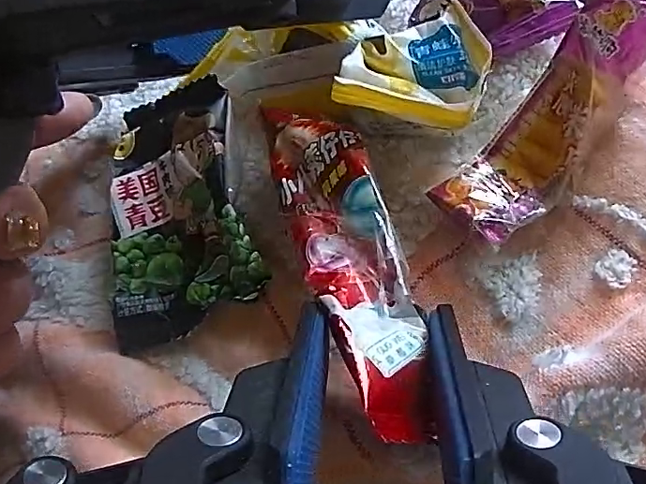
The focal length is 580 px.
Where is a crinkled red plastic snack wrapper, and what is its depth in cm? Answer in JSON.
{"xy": [326, 189], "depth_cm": 14.0}
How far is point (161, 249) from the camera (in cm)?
16.1
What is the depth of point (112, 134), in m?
0.21
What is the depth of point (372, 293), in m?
0.12
